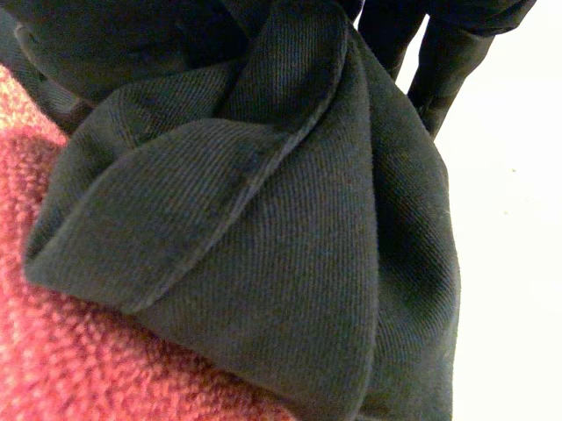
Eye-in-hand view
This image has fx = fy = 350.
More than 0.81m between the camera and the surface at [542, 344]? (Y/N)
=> N
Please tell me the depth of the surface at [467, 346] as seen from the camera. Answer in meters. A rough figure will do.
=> 0.44m
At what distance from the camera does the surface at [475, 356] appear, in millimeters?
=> 439mm
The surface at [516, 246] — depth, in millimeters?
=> 484mm
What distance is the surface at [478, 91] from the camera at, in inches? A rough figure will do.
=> 23in
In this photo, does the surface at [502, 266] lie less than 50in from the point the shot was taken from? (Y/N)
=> Y
